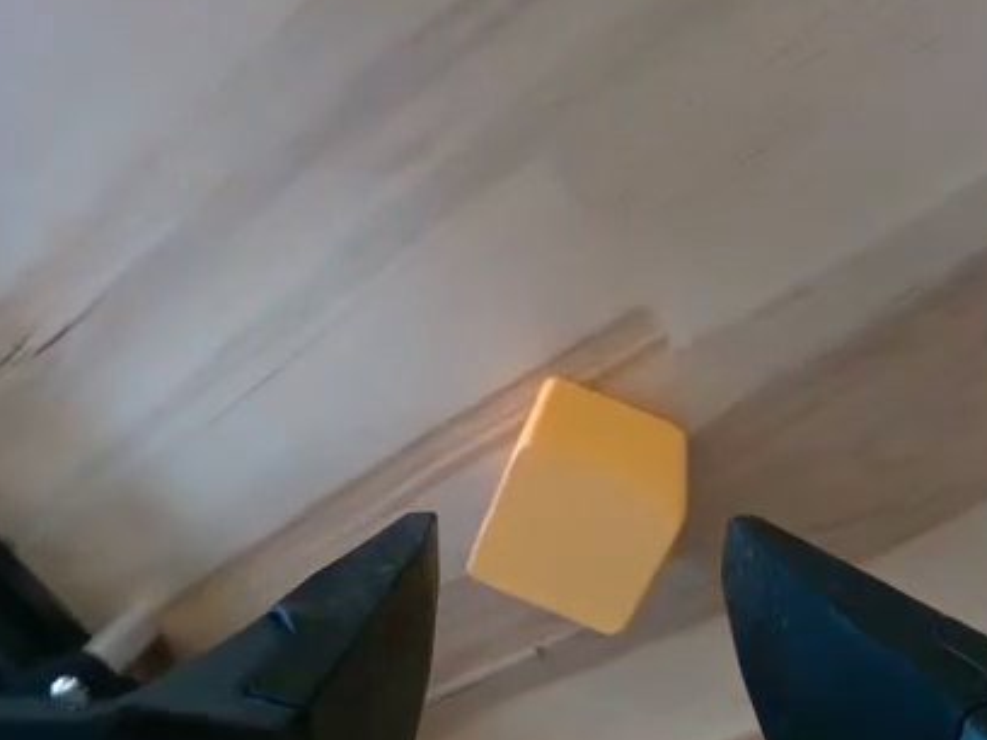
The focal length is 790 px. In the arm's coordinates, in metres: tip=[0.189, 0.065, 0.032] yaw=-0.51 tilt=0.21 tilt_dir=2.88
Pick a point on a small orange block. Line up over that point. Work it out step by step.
Small orange block: at (584, 518)
Going straight down, the gripper lands at: (606, 504)
Gap right in the picture ≈ -0.003 m
Gap up in the picture ≈ -0.003 m
Picture right, in the arm's axes = (cos(yaw), sin(yaw)) = (cos(-0.51), sin(-0.51)) = (0.873, -0.488)
Picture up, in the arm's axes = (-sin(yaw), cos(yaw)) = (0.488, 0.873)
Move = gap right * picture right + gap up * picture up = -0.003 * (0.873, -0.488) + (-0.003) * (0.488, 0.873) = (-0.004, -0.001) m
New position = tip + move = (0.189, 0.065) + (-0.004, -0.001) = (0.185, 0.064) m
Length of the move = sqrt((-0.004)^2 + (-0.001)^2) = 0.004 m
Lined up to begin with (within 0.02 m)? 0.004 < 0.02, so yes
